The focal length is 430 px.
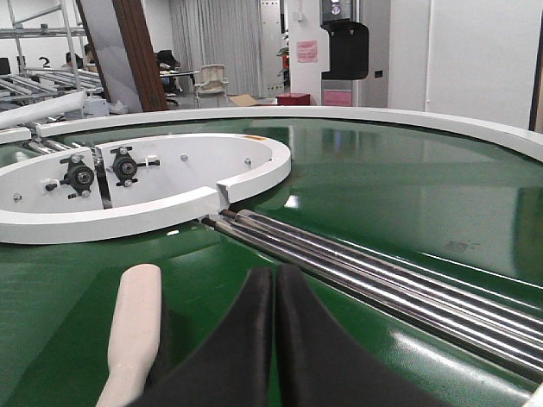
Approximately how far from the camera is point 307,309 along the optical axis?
0.091m

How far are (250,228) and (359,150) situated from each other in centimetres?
52.8

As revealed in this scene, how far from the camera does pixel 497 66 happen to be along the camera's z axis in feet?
10.658

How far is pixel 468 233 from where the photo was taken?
58.1 centimetres

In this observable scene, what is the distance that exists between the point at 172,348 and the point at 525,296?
35.1 cm

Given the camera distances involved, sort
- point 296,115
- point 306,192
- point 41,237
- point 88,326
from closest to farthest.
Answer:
point 88,326 < point 41,237 < point 306,192 < point 296,115

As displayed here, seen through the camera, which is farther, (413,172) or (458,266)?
(413,172)

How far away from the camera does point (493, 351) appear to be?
0.368 m

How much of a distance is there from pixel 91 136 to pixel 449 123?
115.9cm

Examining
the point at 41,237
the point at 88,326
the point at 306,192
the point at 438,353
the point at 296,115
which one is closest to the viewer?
the point at 438,353

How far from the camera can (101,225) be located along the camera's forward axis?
0.610 metres

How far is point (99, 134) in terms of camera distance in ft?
4.950

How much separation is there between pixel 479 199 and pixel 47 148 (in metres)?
1.206

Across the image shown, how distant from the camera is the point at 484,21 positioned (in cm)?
322.1

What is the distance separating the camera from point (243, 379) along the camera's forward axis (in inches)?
2.61

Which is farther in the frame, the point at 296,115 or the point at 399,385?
the point at 296,115

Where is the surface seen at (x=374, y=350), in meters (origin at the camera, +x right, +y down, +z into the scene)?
(0.089, 0.127, 0.375)

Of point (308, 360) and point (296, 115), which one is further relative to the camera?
point (296, 115)

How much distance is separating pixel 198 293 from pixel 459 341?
0.870 ft

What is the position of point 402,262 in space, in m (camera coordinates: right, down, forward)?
(0.158, 0.071, 0.518)

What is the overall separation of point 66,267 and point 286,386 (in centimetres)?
52.7

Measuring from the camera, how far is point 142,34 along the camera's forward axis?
200.4 centimetres

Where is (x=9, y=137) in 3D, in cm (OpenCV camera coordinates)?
(-86.7, -22.0, 141.6)
